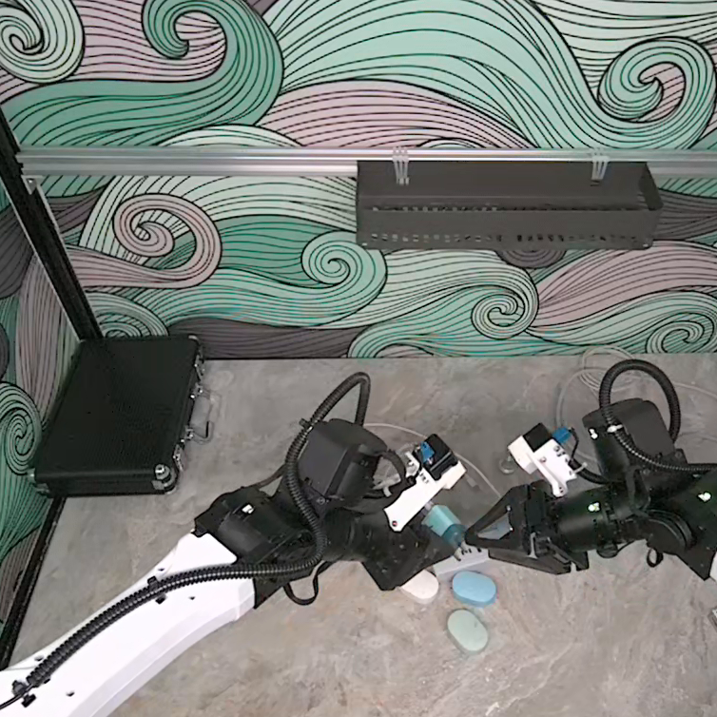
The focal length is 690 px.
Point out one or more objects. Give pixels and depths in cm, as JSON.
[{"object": "green earbud case", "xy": [465, 628], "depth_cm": 90.4}, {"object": "black carbon-pattern briefcase", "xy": [125, 410], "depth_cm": 109.1}, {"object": "blue earbud case", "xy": [472, 587], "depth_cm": 93.1}]
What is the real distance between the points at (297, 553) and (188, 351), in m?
0.74
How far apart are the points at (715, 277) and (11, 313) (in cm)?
110.1
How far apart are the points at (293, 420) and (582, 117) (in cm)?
63.0
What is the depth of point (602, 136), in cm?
96.3
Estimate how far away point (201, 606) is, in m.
0.48
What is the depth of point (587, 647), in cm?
90.1
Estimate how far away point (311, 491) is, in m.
0.57
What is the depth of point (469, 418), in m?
1.16
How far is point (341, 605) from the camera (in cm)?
94.0
